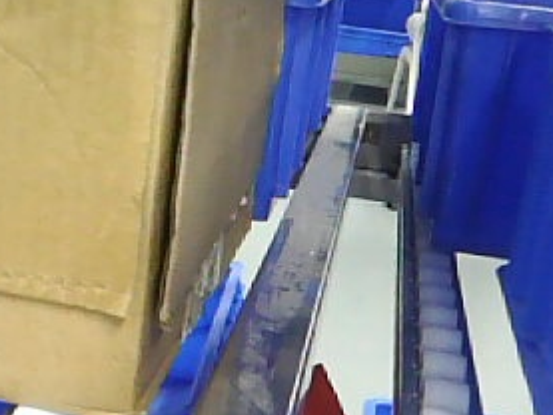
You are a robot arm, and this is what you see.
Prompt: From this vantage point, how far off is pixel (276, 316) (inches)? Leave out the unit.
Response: 19.1

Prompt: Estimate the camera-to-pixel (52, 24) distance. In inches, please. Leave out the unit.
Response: 13.9

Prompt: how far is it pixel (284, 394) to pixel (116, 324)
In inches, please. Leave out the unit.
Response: 3.0

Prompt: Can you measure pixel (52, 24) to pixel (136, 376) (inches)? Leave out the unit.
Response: 5.6

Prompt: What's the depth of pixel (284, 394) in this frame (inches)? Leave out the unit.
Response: 15.9

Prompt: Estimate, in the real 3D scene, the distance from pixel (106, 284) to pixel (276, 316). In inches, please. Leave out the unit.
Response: 5.2

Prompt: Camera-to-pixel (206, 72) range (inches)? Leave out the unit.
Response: 15.6

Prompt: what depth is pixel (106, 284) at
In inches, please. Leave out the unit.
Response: 14.7

